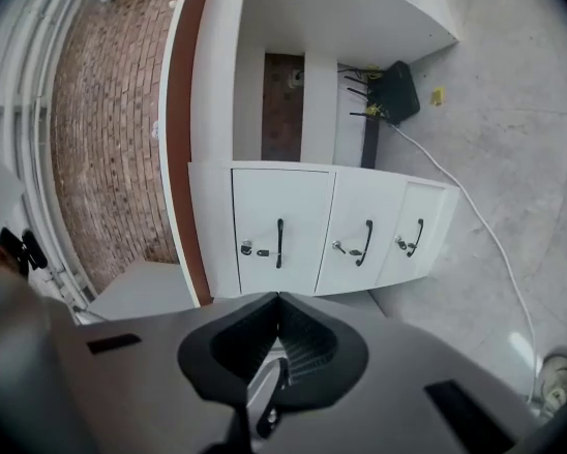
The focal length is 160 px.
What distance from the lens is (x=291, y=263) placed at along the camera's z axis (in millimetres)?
339

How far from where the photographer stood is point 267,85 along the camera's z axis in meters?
0.590

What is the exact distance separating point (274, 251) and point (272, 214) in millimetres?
82

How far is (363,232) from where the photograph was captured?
323 millimetres

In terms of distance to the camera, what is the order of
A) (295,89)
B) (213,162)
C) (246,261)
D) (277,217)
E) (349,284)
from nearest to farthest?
(213,162)
(277,217)
(246,261)
(349,284)
(295,89)

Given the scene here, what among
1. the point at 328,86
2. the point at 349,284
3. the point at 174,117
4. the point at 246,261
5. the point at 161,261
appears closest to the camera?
the point at 174,117

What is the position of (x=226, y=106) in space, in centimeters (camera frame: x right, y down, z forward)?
(-9.7, -20.4, 21.4)

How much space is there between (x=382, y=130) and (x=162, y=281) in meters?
1.417

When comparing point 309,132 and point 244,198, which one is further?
point 309,132

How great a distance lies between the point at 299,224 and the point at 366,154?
673 mm

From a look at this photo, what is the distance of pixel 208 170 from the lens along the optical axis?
0.246 metres

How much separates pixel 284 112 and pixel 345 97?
0.987ft

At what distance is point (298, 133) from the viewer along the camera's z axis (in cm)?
70.0

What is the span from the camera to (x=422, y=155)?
1.470ft

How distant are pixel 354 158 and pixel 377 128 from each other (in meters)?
0.212

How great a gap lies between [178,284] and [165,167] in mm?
786

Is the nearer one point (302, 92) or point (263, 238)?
point (263, 238)

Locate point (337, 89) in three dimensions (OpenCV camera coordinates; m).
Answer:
(0.249, -0.619, 0.543)

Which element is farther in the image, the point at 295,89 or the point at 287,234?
the point at 295,89

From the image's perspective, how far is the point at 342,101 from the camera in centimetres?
57.9

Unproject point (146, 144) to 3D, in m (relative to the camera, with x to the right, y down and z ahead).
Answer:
(-0.756, -0.447, 0.627)

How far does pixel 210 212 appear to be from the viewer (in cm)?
27.7

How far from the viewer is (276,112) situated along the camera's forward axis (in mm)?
650
